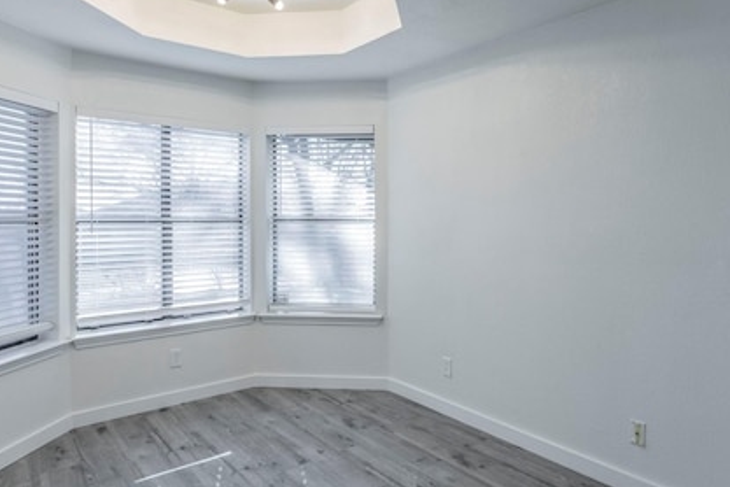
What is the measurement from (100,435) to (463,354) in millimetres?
2377

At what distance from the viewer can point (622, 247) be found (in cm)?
253

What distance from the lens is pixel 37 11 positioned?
110 inches

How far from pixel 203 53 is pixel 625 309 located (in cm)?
300

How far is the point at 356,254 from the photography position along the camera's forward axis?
164 inches

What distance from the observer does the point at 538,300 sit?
296 centimetres

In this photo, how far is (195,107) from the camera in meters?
3.92

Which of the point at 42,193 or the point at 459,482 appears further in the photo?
the point at 42,193

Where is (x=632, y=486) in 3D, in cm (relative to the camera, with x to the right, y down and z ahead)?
(134, 120, 252)

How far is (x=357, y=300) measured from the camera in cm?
418

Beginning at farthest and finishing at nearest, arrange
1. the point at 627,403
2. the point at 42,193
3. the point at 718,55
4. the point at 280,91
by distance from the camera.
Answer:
the point at 280,91 > the point at 42,193 > the point at 627,403 > the point at 718,55

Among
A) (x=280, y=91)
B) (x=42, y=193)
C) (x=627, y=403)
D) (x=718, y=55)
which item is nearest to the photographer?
(x=718, y=55)

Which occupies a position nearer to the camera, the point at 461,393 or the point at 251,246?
the point at 461,393

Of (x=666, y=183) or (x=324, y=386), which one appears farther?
(x=324, y=386)

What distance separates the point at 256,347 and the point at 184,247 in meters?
0.99

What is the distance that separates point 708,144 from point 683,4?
0.67 m

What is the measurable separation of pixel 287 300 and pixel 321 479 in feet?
5.56

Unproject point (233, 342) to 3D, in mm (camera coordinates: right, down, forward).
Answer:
(-1018, 771, 4205)

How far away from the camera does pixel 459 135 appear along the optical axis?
343cm

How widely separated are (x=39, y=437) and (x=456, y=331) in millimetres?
2636

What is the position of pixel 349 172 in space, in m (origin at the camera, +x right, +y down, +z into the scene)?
(-0.11, -0.58, 4.13)

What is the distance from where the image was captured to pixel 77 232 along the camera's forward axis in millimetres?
3565

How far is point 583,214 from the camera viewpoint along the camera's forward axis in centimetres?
270
